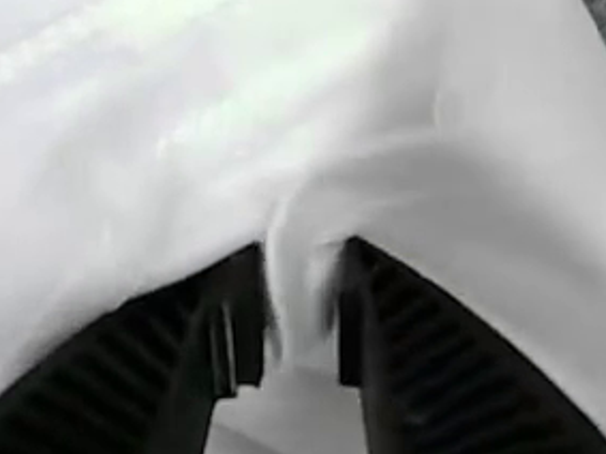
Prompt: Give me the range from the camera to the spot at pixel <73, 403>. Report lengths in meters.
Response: 0.100 m

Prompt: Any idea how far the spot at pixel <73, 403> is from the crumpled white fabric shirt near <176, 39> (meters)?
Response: 0.046 m

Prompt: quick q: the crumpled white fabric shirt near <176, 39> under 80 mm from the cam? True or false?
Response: false

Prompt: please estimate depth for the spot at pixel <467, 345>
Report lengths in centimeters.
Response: 10.8 cm

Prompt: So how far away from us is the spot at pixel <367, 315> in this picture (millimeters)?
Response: 114 mm

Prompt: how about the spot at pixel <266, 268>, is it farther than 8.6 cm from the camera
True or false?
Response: true

